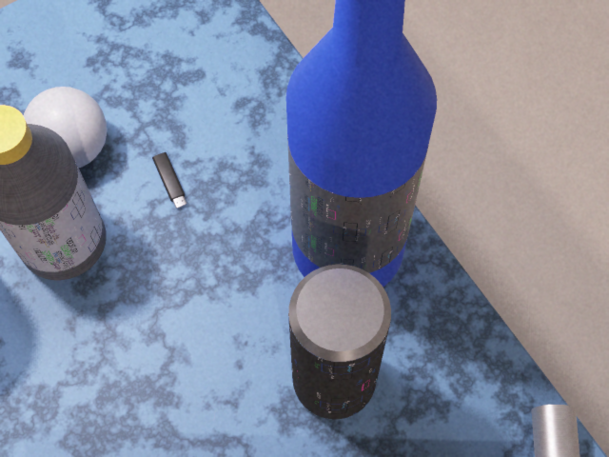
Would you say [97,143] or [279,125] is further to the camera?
[279,125]

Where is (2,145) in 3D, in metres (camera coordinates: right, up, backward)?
(-0.162, 0.045, -0.518)

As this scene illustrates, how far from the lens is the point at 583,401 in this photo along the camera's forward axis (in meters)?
1.231

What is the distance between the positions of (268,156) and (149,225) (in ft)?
0.318

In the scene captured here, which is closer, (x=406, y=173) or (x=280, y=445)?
(x=406, y=173)

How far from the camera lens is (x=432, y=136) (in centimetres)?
139.2

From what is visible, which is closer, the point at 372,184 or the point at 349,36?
the point at 349,36

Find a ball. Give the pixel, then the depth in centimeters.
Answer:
(70,120), 63.4 centimeters

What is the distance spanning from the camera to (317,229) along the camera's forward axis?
0.556m

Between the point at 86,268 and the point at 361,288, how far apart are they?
0.748 ft

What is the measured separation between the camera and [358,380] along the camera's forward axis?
0.527 m

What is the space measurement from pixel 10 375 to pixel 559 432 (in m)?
0.344

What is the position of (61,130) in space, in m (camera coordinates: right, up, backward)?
(-0.160, 0.064, -0.633)

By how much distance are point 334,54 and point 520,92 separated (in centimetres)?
103.8

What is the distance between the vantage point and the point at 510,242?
132.3 centimetres

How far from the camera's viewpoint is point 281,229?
65.9 centimetres

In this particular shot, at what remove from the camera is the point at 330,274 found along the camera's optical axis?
0.502m

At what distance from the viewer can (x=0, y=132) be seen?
521mm
